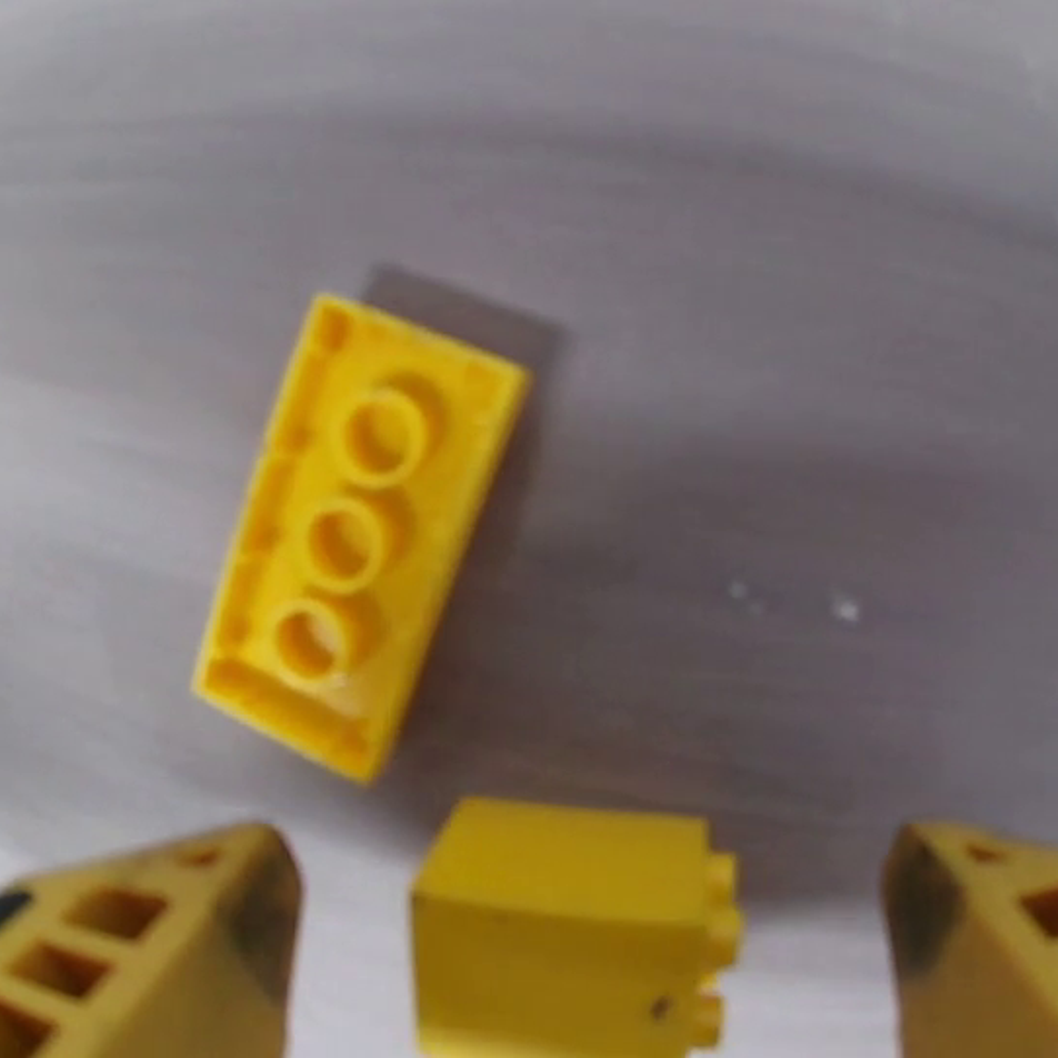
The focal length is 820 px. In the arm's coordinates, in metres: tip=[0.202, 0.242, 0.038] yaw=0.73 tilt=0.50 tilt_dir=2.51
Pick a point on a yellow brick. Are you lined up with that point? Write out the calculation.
Yellow brick: pixel (580, 941)
Where the gripper would land: (619, 866)
Error right in the picture: about -0.005 m
Error up in the picture: about -0.008 m
Picture right, in the arm's axes = (cos(yaw), sin(yaw)) = (cos(0.73), sin(0.73)) = (0.745, 0.667)
Picture up, in the arm's axes = (-sin(yaw), cos(yaw)) = (-0.667, 0.745)
Move = error right * picture right + error up * picture up = -0.005 * (0.745, 0.667) + (-0.008) * (-0.667, 0.745) = (0.002, -0.009) m
Goal = tip + move = (0.202, 0.242) + (0.002, -0.009) = (0.204, 0.233) m
Length of the move = sqrt(0.002^2 + (-0.009)^2) = 0.009 m
Lined up (within 0.02 m)? 0.009 < 0.02, so yes
